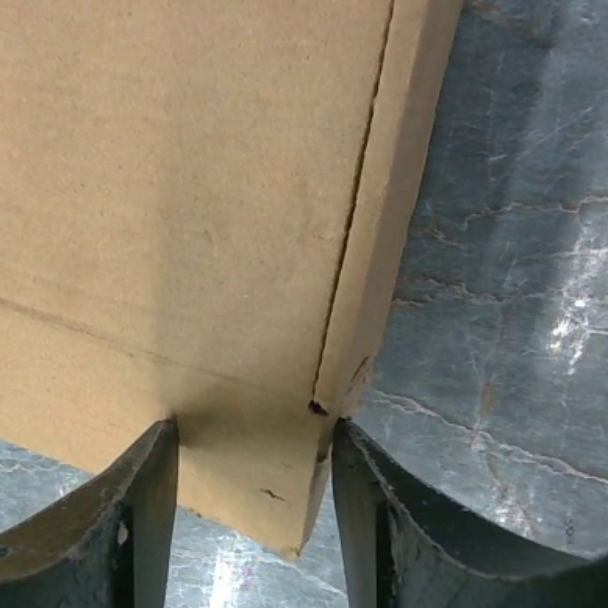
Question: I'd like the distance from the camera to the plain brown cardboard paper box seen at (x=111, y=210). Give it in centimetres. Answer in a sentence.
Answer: The distance between the camera and the plain brown cardboard paper box comes out to 13.3 centimeters.

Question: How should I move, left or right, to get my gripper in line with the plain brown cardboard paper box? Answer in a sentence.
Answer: The plain brown cardboard paper box lies to the gripper's left.

